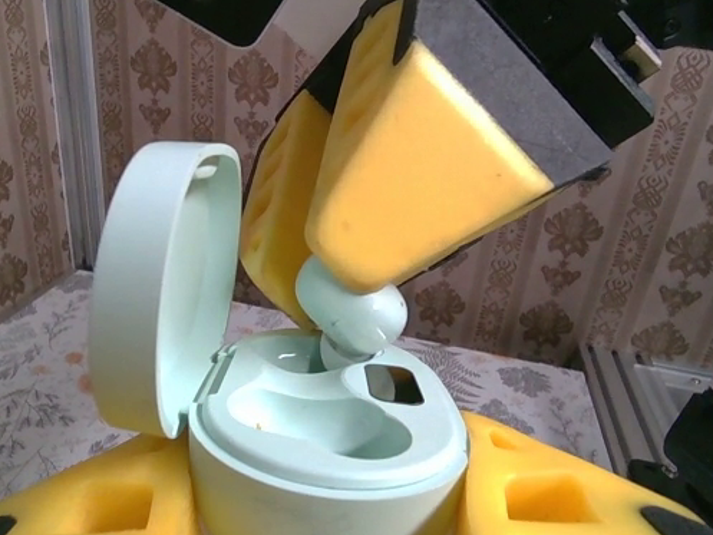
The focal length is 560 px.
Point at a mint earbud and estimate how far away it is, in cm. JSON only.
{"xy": [353, 316], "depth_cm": 9.6}
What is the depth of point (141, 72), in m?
0.75
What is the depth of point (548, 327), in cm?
73.7
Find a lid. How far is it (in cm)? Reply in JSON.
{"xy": [159, 287], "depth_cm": 6.7}
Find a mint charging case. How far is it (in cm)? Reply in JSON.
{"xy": [324, 459], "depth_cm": 7.0}
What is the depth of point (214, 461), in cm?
7.2
